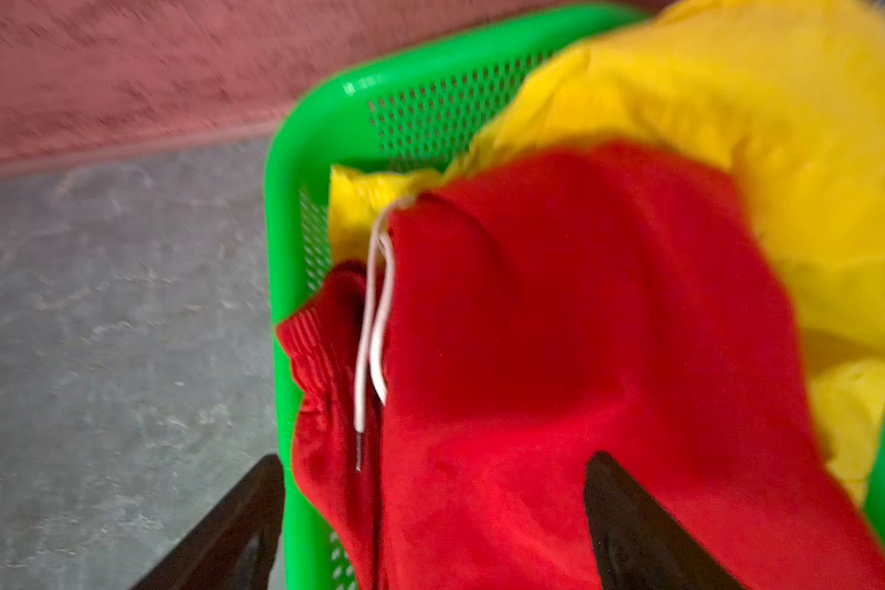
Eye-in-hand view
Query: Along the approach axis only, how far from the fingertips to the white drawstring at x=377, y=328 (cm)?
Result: 9.4cm along the approach axis.
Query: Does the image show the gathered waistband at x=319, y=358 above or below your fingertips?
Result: In the image, the gathered waistband at x=319, y=358 is above the fingertips.
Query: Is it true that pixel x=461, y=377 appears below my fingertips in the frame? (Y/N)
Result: N.
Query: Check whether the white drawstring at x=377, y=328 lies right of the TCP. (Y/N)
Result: N.
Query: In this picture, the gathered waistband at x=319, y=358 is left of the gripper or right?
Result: It's left for the gathered waistband at x=319, y=358.
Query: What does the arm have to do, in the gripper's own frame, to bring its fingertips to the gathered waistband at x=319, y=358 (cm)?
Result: It's 5.2cm to the left, 3.9cm down and 8.7cm forward.
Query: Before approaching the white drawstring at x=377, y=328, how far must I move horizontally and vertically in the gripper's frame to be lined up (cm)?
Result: The in-plane displacement from the gripper axis to the white drawstring at x=377, y=328 amounts to 2.4cm to the left and 2.7cm down.
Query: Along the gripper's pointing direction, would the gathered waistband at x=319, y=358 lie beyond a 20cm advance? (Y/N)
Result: N.
